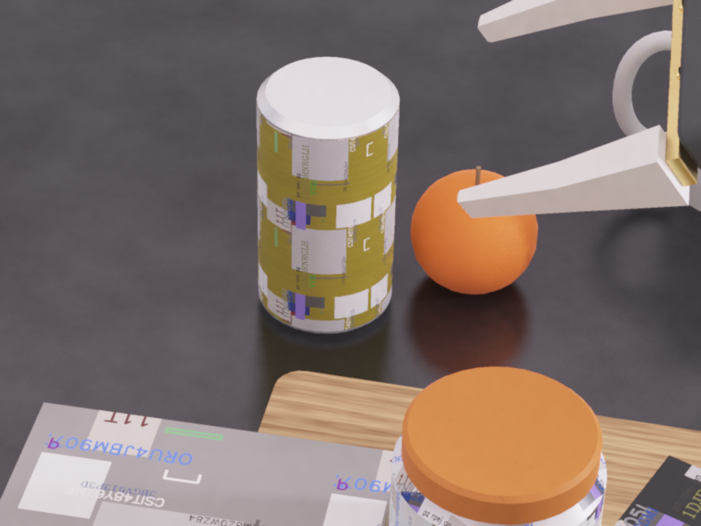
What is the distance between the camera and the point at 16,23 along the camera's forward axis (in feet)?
4.07

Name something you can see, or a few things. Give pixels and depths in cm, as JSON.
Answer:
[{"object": "can", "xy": [326, 193], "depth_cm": 96.4}]

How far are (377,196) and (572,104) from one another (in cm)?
24.1

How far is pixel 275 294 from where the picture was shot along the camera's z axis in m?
1.01

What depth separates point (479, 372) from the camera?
0.84m

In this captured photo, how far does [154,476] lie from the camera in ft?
2.98

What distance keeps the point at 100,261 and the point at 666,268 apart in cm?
28.7

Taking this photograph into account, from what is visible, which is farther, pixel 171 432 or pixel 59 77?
pixel 59 77

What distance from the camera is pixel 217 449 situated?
0.92 m

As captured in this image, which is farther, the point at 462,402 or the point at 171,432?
the point at 171,432

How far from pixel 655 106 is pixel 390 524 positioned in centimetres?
42.4

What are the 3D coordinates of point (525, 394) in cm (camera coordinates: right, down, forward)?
(6.9, 5.2, 82.8)

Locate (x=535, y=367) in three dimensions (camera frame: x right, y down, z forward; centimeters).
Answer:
(8.9, 5.0, 100.4)

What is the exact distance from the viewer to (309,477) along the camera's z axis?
35.76 inches

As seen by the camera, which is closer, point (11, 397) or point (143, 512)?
point (143, 512)

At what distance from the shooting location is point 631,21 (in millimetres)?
1254

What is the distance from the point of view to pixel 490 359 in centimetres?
100.9

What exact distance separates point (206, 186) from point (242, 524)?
0.28 metres
